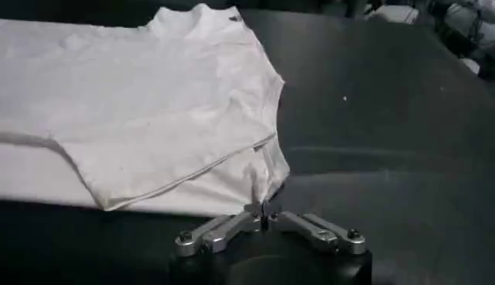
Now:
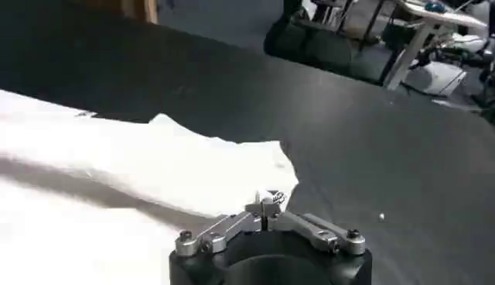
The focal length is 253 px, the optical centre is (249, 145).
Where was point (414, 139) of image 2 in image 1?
[363, 49]
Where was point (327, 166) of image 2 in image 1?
[294, 75]
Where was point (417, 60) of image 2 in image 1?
[370, 4]
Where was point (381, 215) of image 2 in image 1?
[342, 99]
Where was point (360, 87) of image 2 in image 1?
[313, 19]
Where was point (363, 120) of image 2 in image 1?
[320, 41]
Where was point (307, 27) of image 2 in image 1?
out of view
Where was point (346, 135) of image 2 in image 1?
[307, 53]
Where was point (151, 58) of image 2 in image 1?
[123, 24]
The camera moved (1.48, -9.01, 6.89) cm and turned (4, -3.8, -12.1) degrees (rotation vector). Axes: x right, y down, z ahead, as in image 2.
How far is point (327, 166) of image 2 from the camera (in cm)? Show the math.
Same point in image 1: (294, 75)
Lens distortion: small
With the camera's turn undone = (294, 75) rotated by (-4, 3.8, 12.1) degrees = (323, 105)
Shift in y = 105 − 166 = -61 px
Pixels from centre = 105 − 145 = -40 px
Depth = (focal length × move down − pixels from centre × move ahead) / shift = (253 × (-9.01) − (-40) × 6.89) / (-61) = (-2279.53 − (-275.6)) / (-61) = -2003.93 / (-61) = 32.9 cm
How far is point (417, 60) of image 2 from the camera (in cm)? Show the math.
Same point in image 1: (370, 4)
Lens distortion: small
With the camera's turn undone = (370, 4) rotated by (-4, 3.8, 12.1) degrees = (412, 51)
Shift in y = 51 − 60 = -9 px, too small to triangulate
Depth ≈ 164.1 cm
